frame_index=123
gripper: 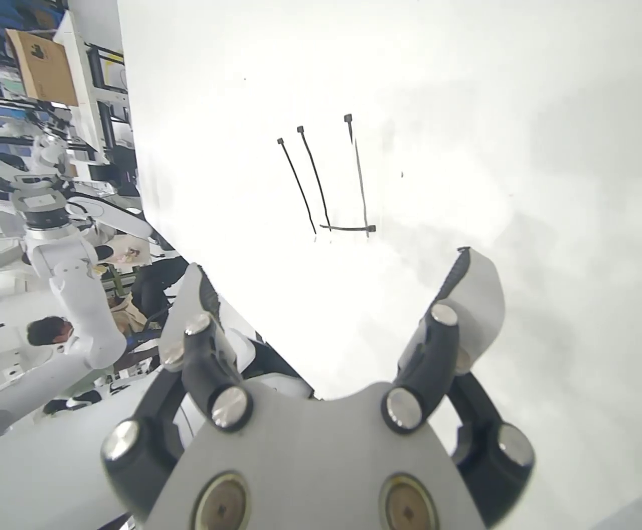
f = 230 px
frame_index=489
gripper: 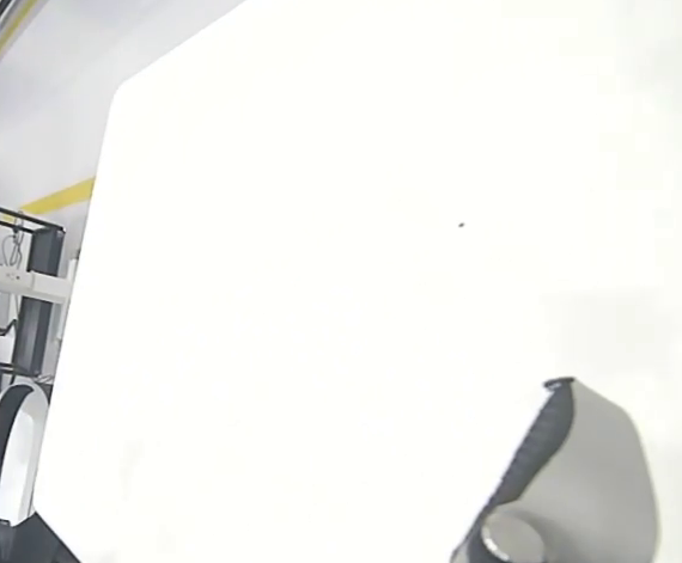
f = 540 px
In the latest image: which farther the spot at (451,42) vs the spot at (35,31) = the spot at (35,31)
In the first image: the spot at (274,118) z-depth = 26.0cm
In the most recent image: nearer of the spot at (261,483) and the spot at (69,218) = the spot at (261,483)
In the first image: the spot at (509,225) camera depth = 14.0cm
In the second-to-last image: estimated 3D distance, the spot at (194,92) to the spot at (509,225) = 47.4cm
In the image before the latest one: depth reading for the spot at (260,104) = 27.1cm
